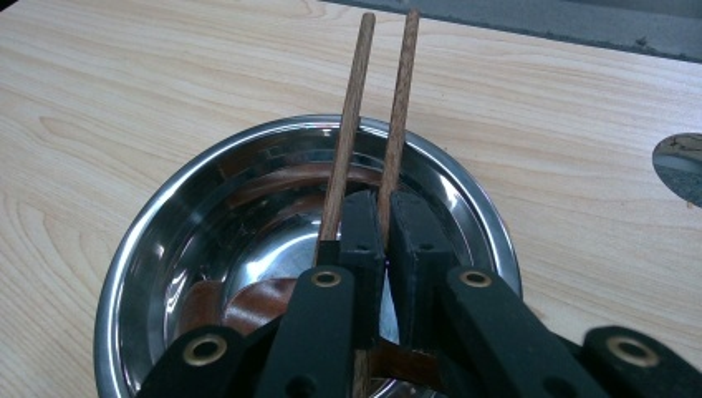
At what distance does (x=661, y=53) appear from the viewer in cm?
105.8

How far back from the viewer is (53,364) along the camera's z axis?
0.158 meters

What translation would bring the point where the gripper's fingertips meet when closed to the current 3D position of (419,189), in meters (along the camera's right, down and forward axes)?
(0.018, -0.010, 0.023)

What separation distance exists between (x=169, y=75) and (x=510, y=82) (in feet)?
0.767

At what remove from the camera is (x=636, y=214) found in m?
0.169

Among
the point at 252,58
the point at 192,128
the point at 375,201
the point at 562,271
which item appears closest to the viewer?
the point at 375,201

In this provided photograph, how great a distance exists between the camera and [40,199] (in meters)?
0.208

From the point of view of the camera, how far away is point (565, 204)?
0.176 meters

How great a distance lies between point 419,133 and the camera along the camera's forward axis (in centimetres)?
20.8

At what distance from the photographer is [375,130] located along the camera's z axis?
13.7cm

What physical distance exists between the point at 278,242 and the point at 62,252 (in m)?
0.121

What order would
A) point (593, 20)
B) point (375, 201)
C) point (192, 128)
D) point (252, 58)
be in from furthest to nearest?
point (593, 20) > point (252, 58) > point (192, 128) > point (375, 201)

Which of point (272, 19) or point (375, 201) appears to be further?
point (272, 19)

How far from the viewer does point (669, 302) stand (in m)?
0.147

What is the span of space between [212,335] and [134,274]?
8.4cm

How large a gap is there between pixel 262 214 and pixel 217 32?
0.193 m

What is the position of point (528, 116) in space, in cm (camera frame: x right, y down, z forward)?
(10.4, -4.7, 20.7)

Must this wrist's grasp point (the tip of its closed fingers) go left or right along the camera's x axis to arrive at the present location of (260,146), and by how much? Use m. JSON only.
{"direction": "left", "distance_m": 0.046}

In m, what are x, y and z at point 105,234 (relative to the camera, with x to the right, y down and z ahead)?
(-0.131, 0.019, 0.191)

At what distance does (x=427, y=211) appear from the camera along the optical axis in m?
0.092

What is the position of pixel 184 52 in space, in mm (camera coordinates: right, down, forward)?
(-126, -111, 272)

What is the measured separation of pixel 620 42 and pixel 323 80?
4.194 feet

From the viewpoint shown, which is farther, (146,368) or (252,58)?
(252,58)

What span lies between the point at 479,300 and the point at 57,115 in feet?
0.984

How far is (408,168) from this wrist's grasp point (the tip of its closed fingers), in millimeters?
34

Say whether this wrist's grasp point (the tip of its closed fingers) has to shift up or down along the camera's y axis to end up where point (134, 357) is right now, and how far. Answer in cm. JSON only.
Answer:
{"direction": "down", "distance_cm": 4.3}
